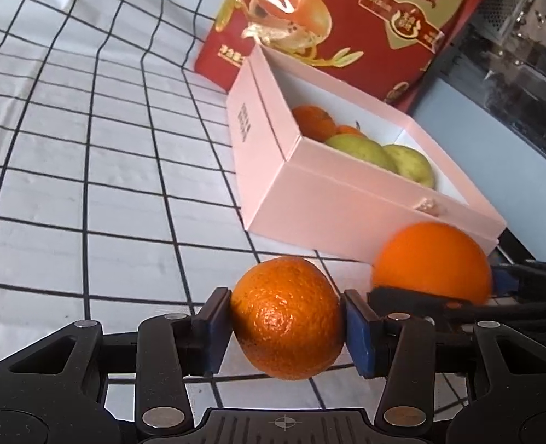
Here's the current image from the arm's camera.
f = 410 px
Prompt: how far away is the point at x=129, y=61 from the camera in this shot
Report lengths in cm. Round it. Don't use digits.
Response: thirty-seven centimetres

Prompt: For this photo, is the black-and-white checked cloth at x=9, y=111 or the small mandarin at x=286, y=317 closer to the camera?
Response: the small mandarin

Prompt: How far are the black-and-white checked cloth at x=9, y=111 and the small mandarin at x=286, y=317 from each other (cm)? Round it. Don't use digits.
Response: twenty-two centimetres

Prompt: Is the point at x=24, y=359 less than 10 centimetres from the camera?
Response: yep

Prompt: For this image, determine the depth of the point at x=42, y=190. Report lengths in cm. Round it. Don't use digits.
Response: nineteen centimetres

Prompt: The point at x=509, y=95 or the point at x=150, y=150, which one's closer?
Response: the point at x=150, y=150

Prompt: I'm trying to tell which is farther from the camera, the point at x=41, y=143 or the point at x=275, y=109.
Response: the point at x=275, y=109

